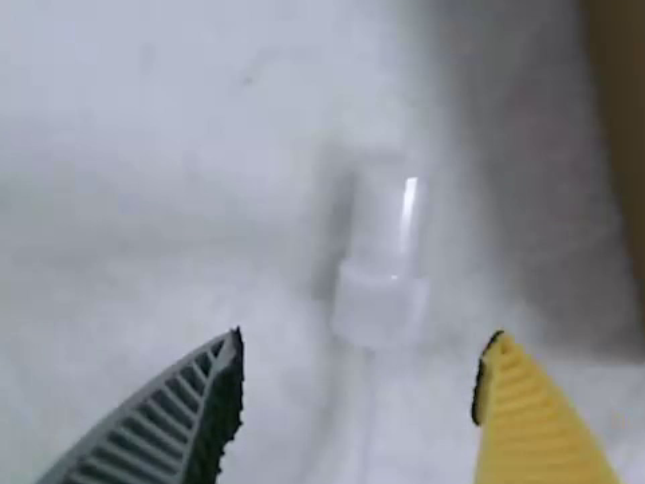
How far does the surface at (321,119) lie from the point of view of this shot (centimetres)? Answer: It's about 14cm away.
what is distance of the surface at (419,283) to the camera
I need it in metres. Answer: Depth: 0.16m.
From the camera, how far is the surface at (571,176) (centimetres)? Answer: Roughly 15cm from the viewpoint.
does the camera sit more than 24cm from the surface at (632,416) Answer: No.
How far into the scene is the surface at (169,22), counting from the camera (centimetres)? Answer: 13cm from the camera.
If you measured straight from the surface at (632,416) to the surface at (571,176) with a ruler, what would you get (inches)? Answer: That's roughly 3in.
